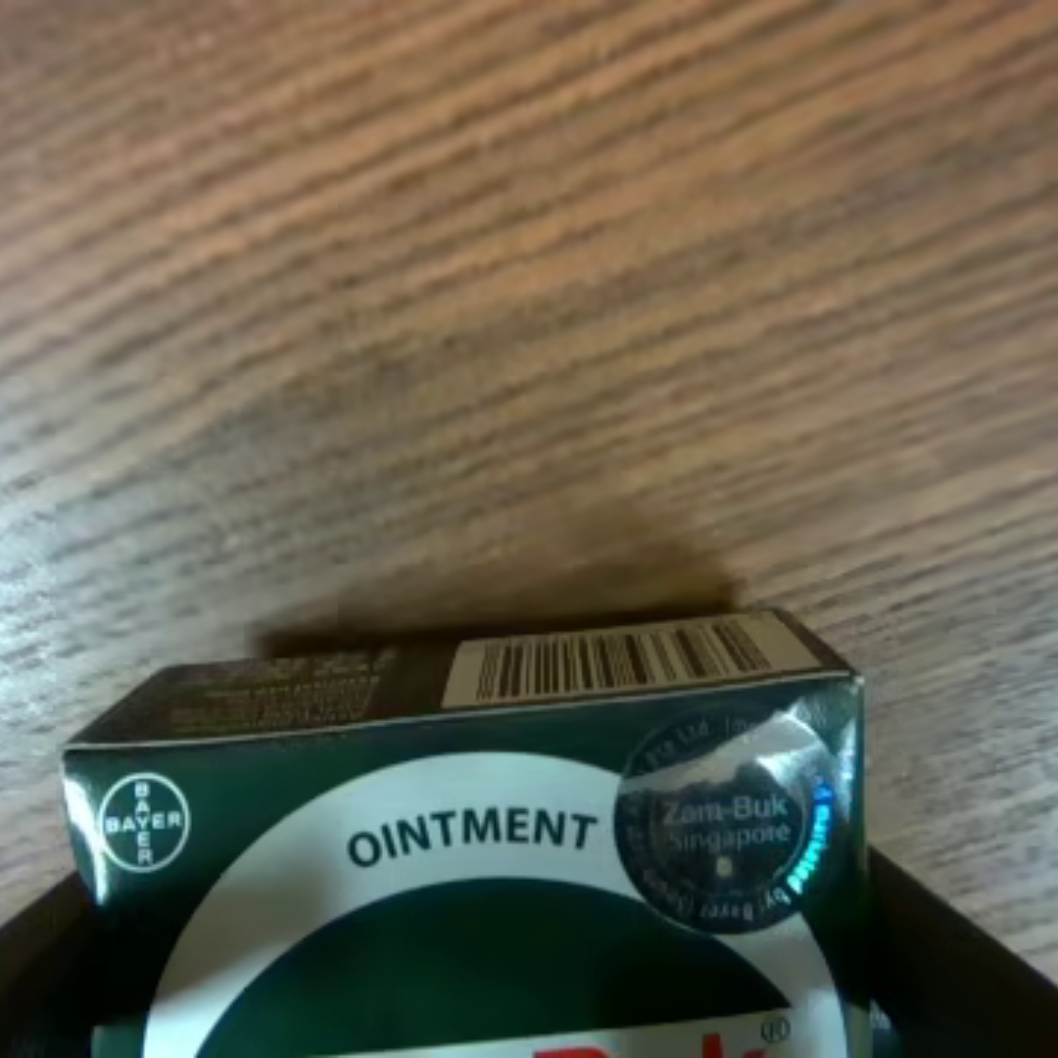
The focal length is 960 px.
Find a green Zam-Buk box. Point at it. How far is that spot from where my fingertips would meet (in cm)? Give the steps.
Where the fingertips would meet: pixel (515, 875), depth: about 9.5 cm
Green Zam-Buk box: pixel (483, 847), depth: about 7.6 cm
Forward = object depth - fingertip depth = 7.6 - 9.5 = -1.9 cm
Right of the fingertips: about -0.3 cm
Down from the fingertips: about -0.9 cm
Total distance = sqrt(forward^2 + right^2 + down^2) = sqrt((-1.9)^2 + (-0.3)^2 + (-0.9)^2) = 2.1 cm
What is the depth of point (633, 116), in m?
0.094
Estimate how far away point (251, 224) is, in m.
0.099
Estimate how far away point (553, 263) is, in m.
0.097
